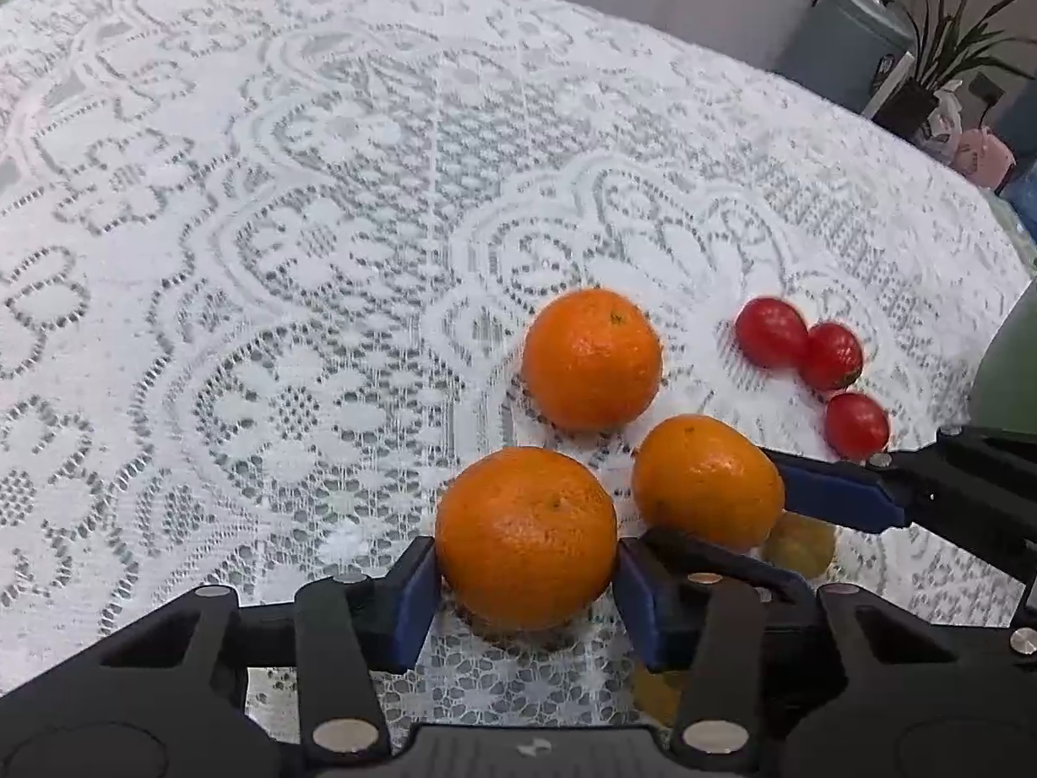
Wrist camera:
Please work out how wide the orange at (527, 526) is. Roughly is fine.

Approximately 4 centimetres

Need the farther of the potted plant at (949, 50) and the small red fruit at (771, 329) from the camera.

The potted plant

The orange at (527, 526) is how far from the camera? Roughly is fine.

Approximately 14 centimetres

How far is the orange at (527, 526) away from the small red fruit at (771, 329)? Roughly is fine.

Approximately 16 centimetres

